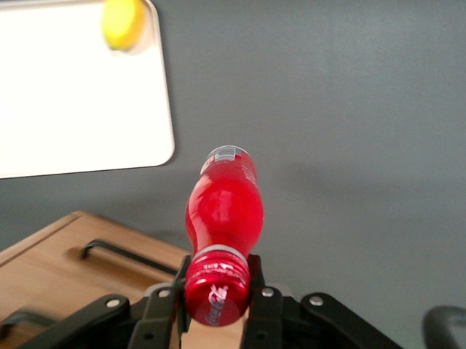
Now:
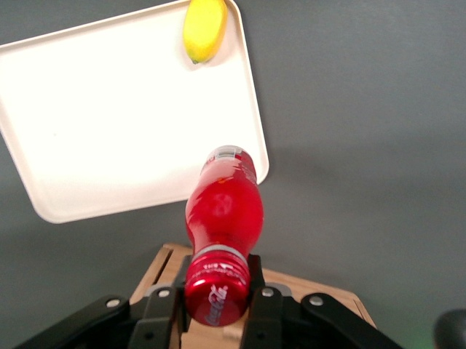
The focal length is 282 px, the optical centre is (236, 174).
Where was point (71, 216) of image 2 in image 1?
out of view
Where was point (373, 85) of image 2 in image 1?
[267, 89]
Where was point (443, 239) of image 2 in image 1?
[322, 230]
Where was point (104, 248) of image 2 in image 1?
[17, 209]
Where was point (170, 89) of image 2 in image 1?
[92, 70]
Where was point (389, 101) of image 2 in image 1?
[279, 104]
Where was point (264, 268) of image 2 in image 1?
[166, 242]
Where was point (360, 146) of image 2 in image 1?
[254, 140]
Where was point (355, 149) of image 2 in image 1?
[250, 142]
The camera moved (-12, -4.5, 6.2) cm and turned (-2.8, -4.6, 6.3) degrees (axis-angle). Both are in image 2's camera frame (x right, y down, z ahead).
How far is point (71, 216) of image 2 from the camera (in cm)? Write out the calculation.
Match in image 1: out of view, so can't triangulate
Depth ≈ 44.7 cm
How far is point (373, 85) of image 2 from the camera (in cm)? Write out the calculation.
Match in image 1: (267, 89)
Lens distortion: small
With the camera's turn undone = (267, 89) rotated by (2.8, 4.6, -6.3) degrees = (280, 68)
Shift in x = 280 - 373 = -93 px
Pixels from centre = 280 - 236 = 44 px
Depth = (focal length × move right - pixels from centre × move ahead) / shift = (282 × (-12) - 44 × 6.2) / (-93) = (-3384 - 272.8) / (-93) = -3656.8 / (-93) = 39.3 cm
